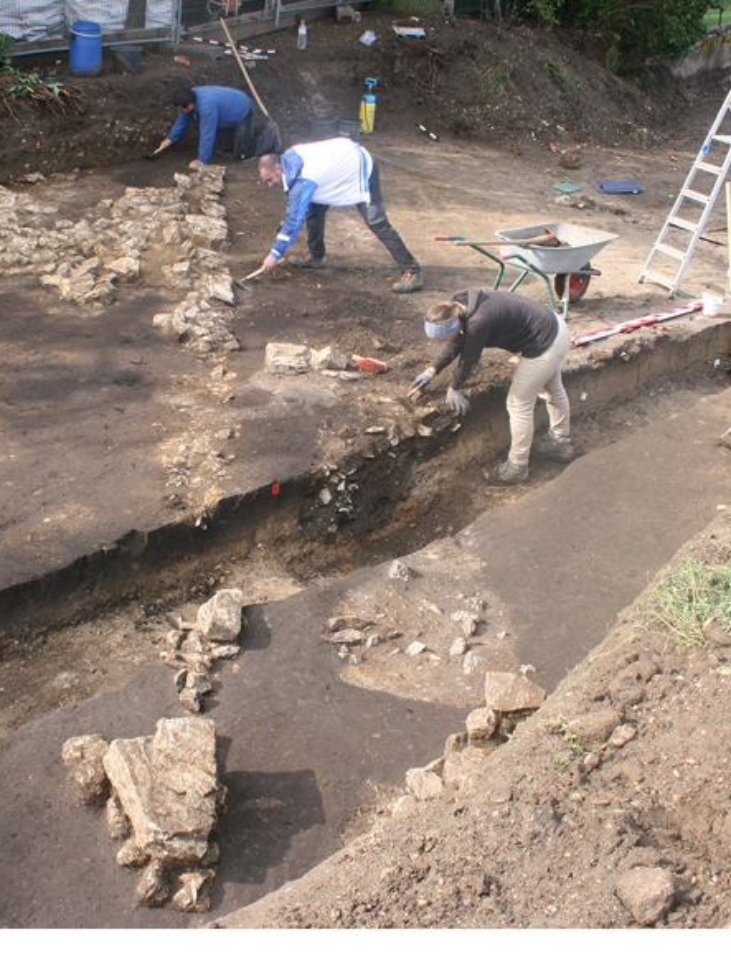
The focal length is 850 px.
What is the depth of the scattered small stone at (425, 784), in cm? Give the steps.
Endpoints: (406, 784), (443, 784)
True size ≈ 16.7 cm
Apparent size = 443 − 406 = 37 px
Distance = focal length × true size ÷ apparent size = 850 × 16.7 ÷ 37 = 383.6 cm
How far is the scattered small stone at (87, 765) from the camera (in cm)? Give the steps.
Endpoints: (87, 734), (84, 804)
True size ≈ 30.6 cm
Apparent size = √((87 − 84)² + (804 − 734)²) = 70 px
Distance = focal length × true size ÷ apparent size = 850 × 30.6 ÷ 70 = 371.6 cm
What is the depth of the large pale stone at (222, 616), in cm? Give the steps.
Endpoints: (220, 589), (220, 643)
True size ≈ 29.6 cm
Apparent size = 643 − 589 = 54 px
Distance = focal length × true size ÷ apparent size = 850 × 29.6 ÷ 54 = 465.9 cm
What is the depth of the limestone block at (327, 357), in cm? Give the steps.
Endpoints: (310, 356), (348, 359)
True size ≈ 30.7 cm
Apparent size = √((348 − 310)² + (359 − 356)²) = 38 px
Distance = focal length × true size ÷ apparent size = 850 × 30.7 ÷ 38 = 686.7 cm
